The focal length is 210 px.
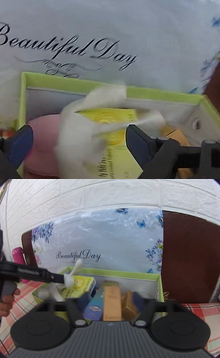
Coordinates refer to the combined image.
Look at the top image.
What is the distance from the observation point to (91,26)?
0.210 metres

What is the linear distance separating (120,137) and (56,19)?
13.2 cm

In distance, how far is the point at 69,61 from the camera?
0.229 meters

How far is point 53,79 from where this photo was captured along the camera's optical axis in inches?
9.18

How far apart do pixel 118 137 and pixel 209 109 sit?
18.4 centimetres

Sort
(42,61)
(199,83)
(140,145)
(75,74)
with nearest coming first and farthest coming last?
(140,145)
(42,61)
(75,74)
(199,83)

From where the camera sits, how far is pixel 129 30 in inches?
8.92

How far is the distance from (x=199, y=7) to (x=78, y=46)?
15.7 centimetres

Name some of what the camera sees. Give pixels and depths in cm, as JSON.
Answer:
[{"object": "white glove", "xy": [82, 126], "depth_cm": 18.5}, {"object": "open green box", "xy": [139, 90], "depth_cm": 27.8}]

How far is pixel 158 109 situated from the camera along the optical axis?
0.312 metres

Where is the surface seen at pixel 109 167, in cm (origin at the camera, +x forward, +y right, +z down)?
(18.5, 0.1, 7.1)

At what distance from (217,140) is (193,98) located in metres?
0.077

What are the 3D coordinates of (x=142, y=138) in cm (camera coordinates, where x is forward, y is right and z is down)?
(12.6, 2.0, 2.9)

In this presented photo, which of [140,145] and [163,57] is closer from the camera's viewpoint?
[140,145]

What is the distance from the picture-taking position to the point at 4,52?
0.199m

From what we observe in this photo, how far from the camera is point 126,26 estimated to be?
222 millimetres

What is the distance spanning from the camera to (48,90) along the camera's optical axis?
23.9 cm

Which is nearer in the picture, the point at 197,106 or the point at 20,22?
the point at 20,22
